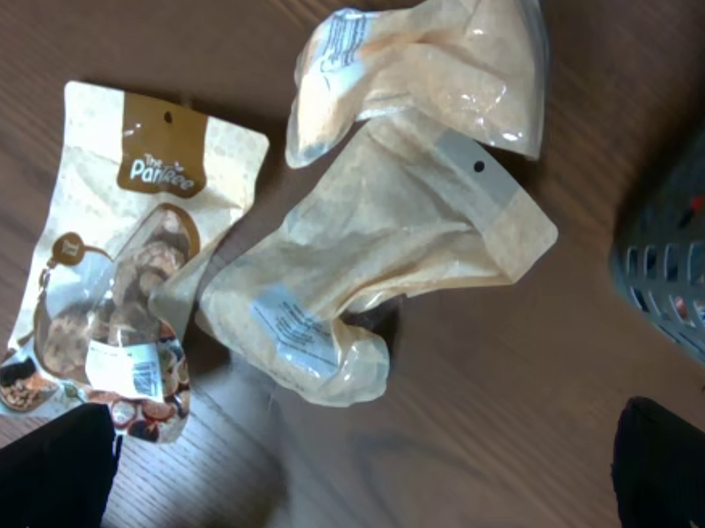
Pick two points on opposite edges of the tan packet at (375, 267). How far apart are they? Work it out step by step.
Actual span ~ 20.2 cm
Edge pixels: (271, 372), (488, 155)
Span in the image = sqrt((488 - 271)**2 + (372 - 155)**2) = 307 px
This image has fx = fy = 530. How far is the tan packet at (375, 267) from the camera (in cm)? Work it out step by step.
Depth = focal length * actual span / span in the image = 530 * 20.2 / 307 = 34.9 cm
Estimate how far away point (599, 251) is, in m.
0.380
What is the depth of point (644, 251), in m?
0.317
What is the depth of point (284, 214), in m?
0.373
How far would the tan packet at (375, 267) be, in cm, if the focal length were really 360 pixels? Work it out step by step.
Depth = focal length * actual span / span in the image = 360 * 20.2 / 307 = 23.7 cm
